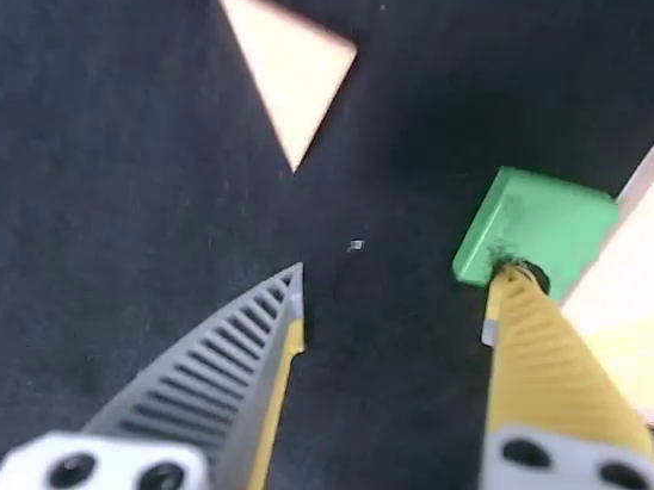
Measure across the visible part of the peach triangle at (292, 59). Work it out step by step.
Real span ≈ 2.3 cm
Opposite edges: (251, 77), (342, 38)
Apparent span = √((342 − 251)² + (77 − 38)²) = 99 px
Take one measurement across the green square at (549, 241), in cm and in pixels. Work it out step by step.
Real span ≈ 3.5 cm
Opposite edges: (473, 220), (598, 255)
Apparent span = √((598 − 473)² + (255 − 220)²) = 130 px
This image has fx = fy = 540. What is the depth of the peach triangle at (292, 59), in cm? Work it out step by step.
Depth = focal length × real span ÷ apparent span = 540 × 2.3 ÷ 99 = 12.5 cm
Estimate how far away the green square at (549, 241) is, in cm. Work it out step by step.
Depth = focal length × real span ÷ apparent span = 540 × 3.5 ÷ 130 = 14.5 cm
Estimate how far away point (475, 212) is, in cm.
15.2
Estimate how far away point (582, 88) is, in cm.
13.7
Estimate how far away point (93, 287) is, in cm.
16.5
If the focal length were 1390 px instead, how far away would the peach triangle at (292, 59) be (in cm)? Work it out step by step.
Depth = focal length × real span ÷ apparent span = 1390 × 2.3 ÷ 99 = 32.3 cm
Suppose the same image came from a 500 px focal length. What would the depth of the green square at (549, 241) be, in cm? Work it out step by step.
Depth = focal length × real span ÷ apparent span = 500 × 3.5 ÷ 130 = 13.5 cm
